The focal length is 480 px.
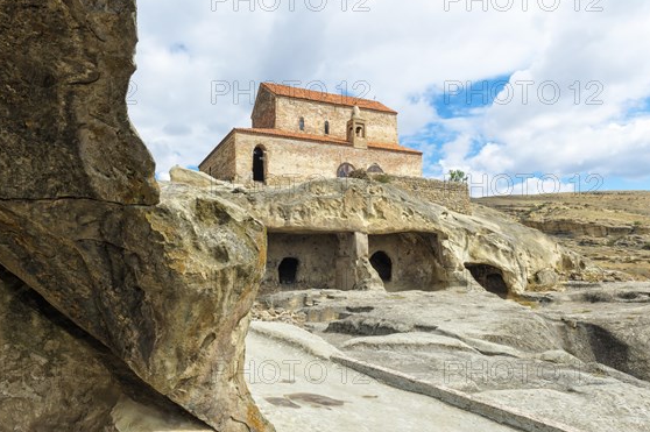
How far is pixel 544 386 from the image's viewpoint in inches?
236

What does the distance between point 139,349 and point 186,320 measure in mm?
295

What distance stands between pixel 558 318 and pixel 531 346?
2.27 m

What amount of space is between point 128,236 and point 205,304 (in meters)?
0.53

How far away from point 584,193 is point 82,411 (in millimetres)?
79647

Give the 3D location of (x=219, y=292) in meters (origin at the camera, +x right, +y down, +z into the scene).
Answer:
(-0.58, 0.42, 2.64)

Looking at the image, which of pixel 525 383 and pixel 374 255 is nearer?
pixel 525 383

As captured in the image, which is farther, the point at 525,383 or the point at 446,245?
the point at 446,245

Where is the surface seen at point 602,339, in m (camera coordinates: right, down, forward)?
(5.60, 2.49, 9.68)

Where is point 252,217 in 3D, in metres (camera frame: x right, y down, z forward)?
(-0.46, 0.01, 3.01)

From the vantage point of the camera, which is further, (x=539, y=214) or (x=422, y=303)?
(x=539, y=214)

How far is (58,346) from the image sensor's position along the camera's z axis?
280cm

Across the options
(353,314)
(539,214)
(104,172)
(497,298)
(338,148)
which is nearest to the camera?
(104,172)

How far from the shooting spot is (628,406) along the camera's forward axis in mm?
5292

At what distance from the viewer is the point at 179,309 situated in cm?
248

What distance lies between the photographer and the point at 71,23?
77.4 inches

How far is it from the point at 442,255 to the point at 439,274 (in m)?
0.76

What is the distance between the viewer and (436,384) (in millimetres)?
5480

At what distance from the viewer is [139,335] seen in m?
2.51

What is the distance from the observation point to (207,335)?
270 centimetres

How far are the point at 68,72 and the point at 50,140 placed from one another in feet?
1.10

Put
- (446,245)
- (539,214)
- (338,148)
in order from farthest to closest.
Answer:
(539,214) → (338,148) → (446,245)

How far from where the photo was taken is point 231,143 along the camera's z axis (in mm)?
29073
